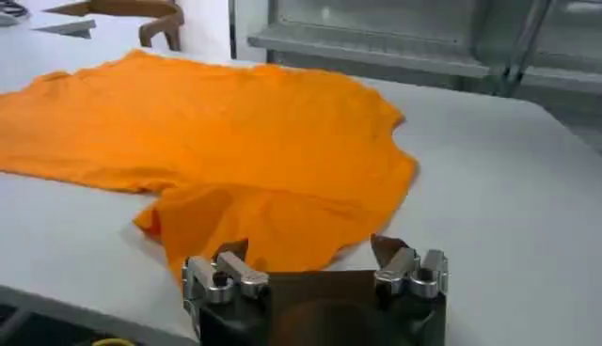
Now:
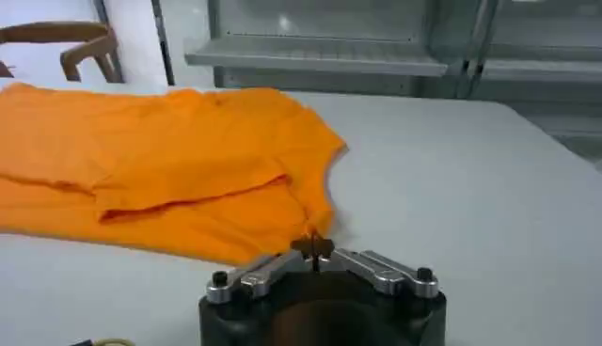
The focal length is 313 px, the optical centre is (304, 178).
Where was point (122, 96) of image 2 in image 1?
[217, 67]
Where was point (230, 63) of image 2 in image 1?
[288, 48]
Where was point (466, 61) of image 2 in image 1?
[508, 66]
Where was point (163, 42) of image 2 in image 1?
[232, 25]
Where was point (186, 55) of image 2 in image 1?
[249, 38]
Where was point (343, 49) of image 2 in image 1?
[391, 45]
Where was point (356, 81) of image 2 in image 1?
[399, 76]
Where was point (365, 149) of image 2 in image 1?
[416, 124]
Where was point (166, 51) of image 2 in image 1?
[234, 32]
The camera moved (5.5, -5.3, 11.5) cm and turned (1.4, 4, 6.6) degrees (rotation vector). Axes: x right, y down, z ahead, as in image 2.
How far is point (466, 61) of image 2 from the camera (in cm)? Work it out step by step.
In image 1: (508, 66)
Lens distortion: small
Corrected for the turn = (508, 66) rotated by (-1.4, -4, -6.6) degrees = (464, 58)
Parallax in y = 58 − 61 = -3 px, too small to triangulate
Estimated depth ≈ 92.0 cm
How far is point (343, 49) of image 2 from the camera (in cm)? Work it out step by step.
In image 1: (391, 45)
Lens distortion: small
Corrected for the turn = (391, 45) rotated by (-1.4, -4, -6.6) degrees = (352, 48)
Parallax in x = 352 − 343 = 9 px, too small to triangulate
Estimated depth ≈ 118.6 cm
